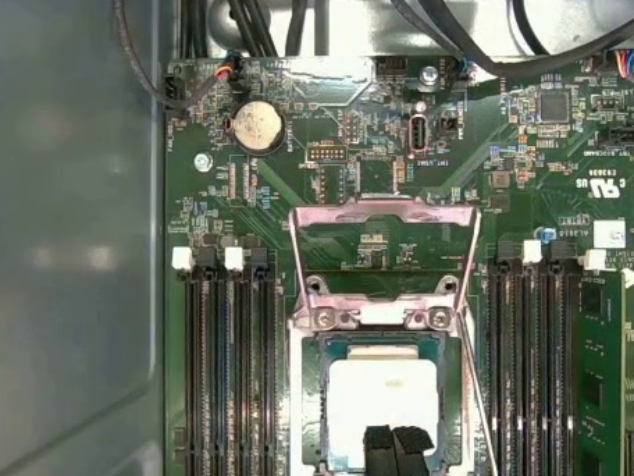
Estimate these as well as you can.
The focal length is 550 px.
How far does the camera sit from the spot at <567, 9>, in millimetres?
235 mm
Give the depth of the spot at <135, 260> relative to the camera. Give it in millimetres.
215 mm
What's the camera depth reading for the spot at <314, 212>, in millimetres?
225 mm
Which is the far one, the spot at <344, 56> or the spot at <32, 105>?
The spot at <344, 56>
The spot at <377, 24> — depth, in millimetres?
244 mm
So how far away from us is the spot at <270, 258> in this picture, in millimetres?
229 mm
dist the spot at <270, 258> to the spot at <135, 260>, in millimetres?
52 mm
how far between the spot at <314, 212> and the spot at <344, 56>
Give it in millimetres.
67 mm
